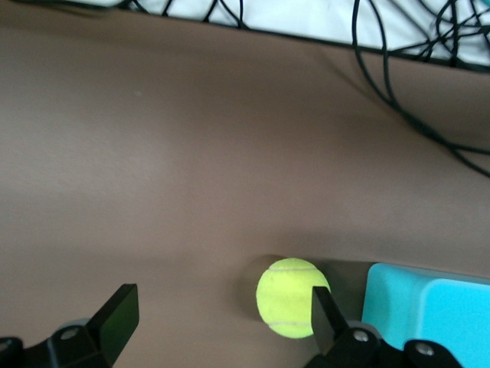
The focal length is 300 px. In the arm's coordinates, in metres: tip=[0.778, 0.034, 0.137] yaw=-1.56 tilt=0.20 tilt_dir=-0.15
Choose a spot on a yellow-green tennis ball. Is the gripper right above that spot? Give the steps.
Yellow-green tennis ball: pixel (285, 287)
Where the gripper would land: (230, 255)
Gap right in the image ≈ 0.047 m
Gap up in the image ≈ -0.021 m
Image right, in the arm's axes = (cos(yaw), sin(yaw)) = (cos(-1.56), sin(-1.56)) = (0.011, -1.000)
Image up, in the arm's axes = (-sin(yaw), cos(yaw)) = (1.000, 0.011)
Move = gap right × image right + gap up × image up = 0.047 × (0.011, -1.000) + (-0.021) × (1.000, 0.011) = (-0.020, -0.047) m
New position = tip + move = (0.778, 0.034) + (-0.020, -0.047) = (0.758, -0.013) m
Distance to move = √((-0.020)² + (-0.047)²) = 0.051 m
Lined up (within 0.02 m)? 0.051 ≥ 0.02, so no
